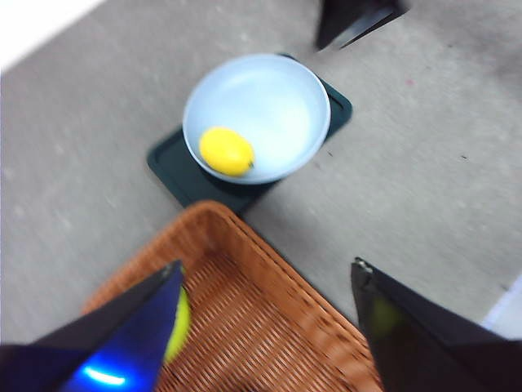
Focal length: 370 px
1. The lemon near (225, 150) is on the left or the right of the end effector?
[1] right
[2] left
[2] left
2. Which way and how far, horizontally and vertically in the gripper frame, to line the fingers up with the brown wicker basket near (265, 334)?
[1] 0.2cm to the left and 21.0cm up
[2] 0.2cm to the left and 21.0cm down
[2] 0.2cm to the left and 21.0cm down
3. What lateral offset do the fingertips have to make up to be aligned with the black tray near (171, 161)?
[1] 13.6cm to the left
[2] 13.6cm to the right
[1] 13.6cm to the left
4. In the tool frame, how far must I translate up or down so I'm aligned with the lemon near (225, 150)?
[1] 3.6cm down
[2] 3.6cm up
[1] 3.6cm down
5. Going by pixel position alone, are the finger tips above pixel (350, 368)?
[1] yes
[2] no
[1] yes
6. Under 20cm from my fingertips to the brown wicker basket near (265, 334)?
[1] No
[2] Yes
[1] No
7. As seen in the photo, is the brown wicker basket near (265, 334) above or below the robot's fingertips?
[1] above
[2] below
[2] below
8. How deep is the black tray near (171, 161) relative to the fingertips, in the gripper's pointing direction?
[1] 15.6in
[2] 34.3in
[1] 15.6in
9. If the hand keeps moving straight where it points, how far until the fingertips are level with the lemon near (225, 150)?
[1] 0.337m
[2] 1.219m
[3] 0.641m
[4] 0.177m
[1] 0.337m
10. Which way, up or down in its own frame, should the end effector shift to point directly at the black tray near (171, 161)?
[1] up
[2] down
[2] down
